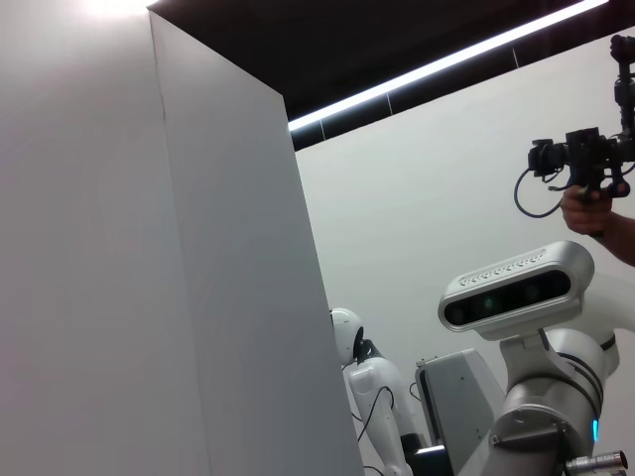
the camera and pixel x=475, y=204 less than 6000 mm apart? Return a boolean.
True
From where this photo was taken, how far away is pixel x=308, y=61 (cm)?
448.5 cm
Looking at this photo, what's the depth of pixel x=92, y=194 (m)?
0.760 m
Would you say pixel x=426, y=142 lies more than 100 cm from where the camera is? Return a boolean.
True
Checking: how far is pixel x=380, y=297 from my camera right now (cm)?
279.6 cm
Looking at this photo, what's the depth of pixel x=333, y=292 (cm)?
293.2 cm
